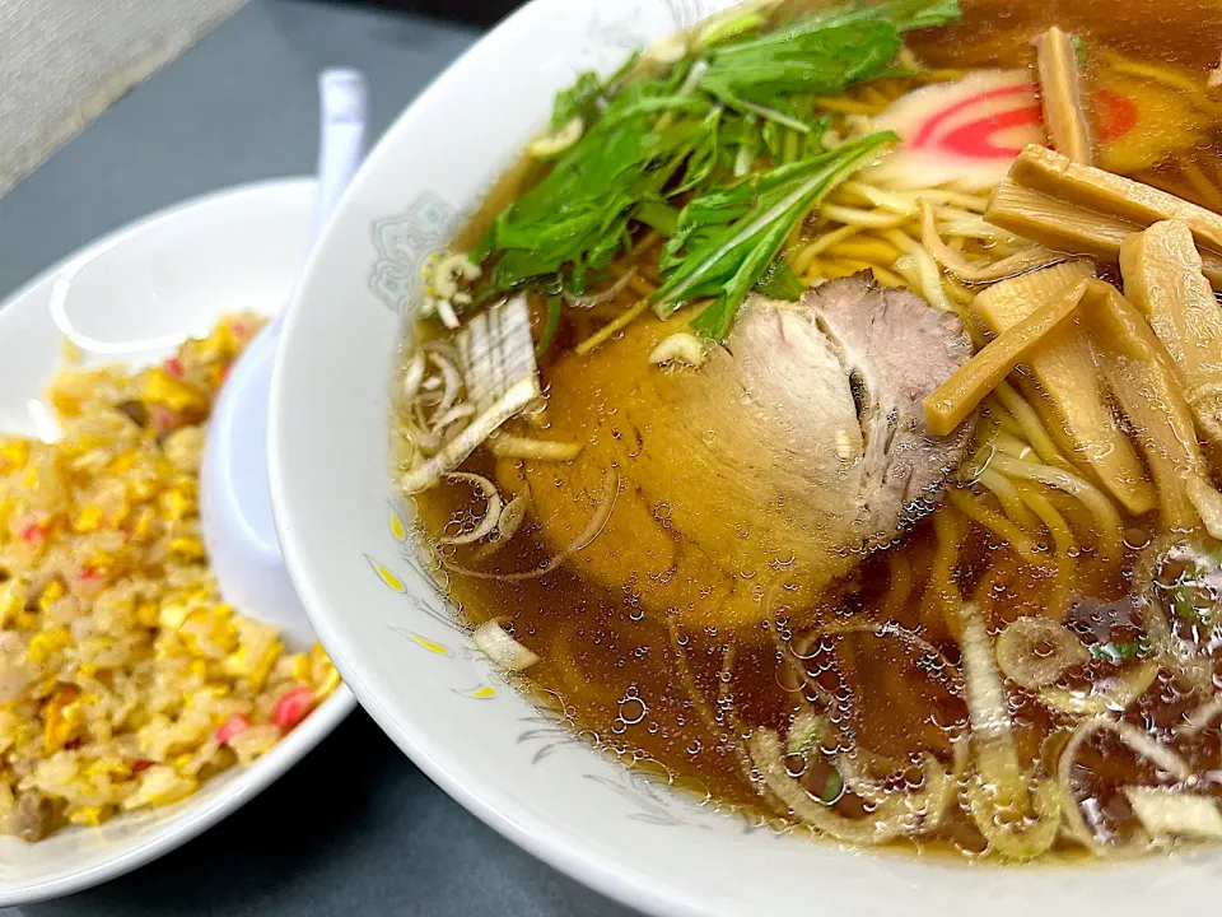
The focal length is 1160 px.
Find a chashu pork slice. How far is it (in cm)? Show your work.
Position in the image: (752, 451)
Edges: (542, 531), (970, 352)
Apparent size = √((970 − 542)² + (531 − 352)²) = 464 px
Real size ≈ 7.6 cm
Depth = focal length × real size / apparent size = 1160 × 7.6 / 464 = 19.0 cm
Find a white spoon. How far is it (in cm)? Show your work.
Position in the image: (250, 394)
Edges: (227, 600), (341, 69)
Apparent size = √((341 − 227)² + (600 − 69)²) = 543 px
Real size ≈ 11.6 cm
Depth = focal length × real size / apparent size = 1160 × 11.6 / 543 = 24.8 cm
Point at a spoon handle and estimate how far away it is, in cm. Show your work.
Position in the image: (339, 139)
Edges: (312, 246), (349, 69)
Apparent size = √((349 − 312)² + (246 − 69)²) = 181 px
Real size ≈ 4.3 cm
Depth = focal length × real size / apparent size = 1160 × 4.3 / 181 = 27.6 cm
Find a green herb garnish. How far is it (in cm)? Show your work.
Position in the image: (749, 231)
Edges: (657, 310), (889, 131)
Apparent size = √((889 − 657)² + (310 − 131)²) = 293 px
Real size ≈ 5.3 cm
Depth = focal length × real size / apparent size = 1160 × 5.3 / 293 = 21.0 cm
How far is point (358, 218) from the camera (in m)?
0.211
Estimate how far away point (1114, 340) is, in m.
0.175
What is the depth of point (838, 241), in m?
0.210
